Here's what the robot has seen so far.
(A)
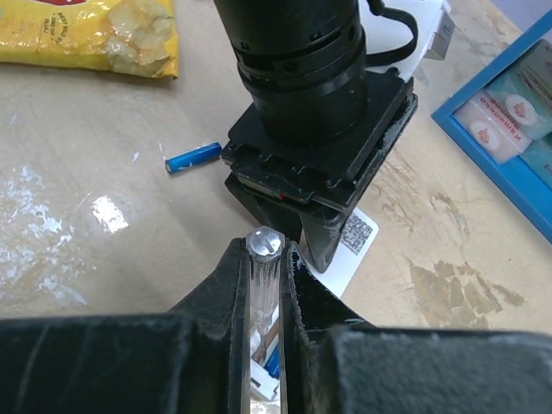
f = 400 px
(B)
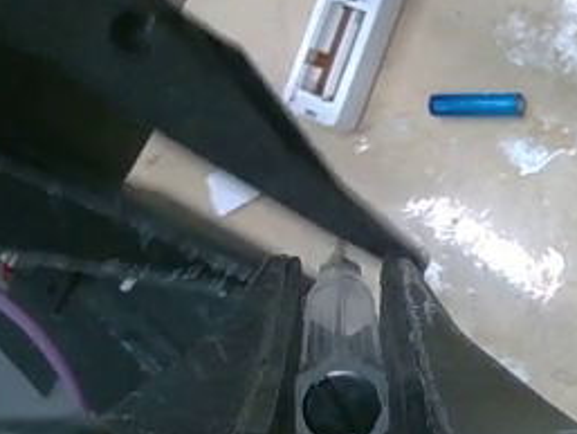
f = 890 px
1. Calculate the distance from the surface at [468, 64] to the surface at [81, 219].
I get 0.268 m.
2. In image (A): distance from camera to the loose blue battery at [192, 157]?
Approximately 0.284 m.
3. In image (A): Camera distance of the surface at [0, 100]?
It's about 0.259 m away.
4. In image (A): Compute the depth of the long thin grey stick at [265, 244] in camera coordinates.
The depth is 0.135 m.
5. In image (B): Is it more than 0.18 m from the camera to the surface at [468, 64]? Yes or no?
yes
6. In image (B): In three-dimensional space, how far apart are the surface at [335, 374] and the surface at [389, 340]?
Estimated: 0.011 m.
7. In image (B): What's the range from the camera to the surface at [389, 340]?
0.111 m from the camera.
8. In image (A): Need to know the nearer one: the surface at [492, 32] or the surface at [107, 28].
The surface at [107, 28] is the nearer one.
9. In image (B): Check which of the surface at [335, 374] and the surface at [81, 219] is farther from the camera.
Looks like the surface at [81, 219].
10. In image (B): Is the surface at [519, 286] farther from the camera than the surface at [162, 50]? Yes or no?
yes
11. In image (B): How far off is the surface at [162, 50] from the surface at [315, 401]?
Estimated: 0.084 m.
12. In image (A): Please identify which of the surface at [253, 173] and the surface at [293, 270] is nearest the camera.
The closer one is the surface at [293, 270].
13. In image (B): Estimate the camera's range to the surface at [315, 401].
Estimated at 0.105 m.
